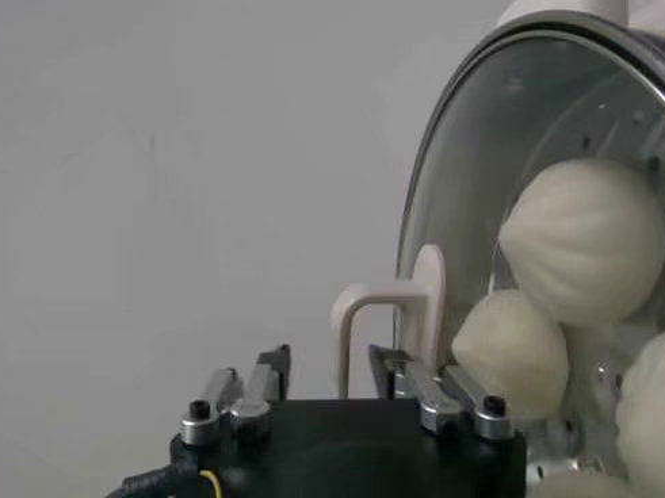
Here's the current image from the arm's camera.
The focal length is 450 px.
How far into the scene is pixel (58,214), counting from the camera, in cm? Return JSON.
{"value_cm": 47.5}

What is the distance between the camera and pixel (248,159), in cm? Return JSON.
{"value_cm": 49.3}

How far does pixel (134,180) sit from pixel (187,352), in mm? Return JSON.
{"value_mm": 201}

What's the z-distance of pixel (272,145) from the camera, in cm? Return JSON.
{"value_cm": 49.4}

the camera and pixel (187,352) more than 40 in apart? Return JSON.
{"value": false}

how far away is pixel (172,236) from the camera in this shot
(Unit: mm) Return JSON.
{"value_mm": 489}

